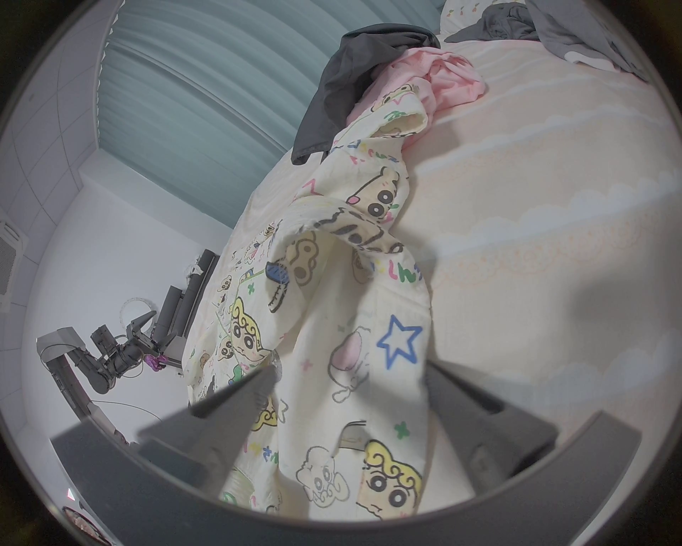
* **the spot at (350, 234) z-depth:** 3 inches.
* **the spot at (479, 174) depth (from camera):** 4 inches.
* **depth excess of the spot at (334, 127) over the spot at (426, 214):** 2 inches.
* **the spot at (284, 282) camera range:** 4 inches.
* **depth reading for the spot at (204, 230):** 85 inches.
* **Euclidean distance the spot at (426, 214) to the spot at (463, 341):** 3 inches.
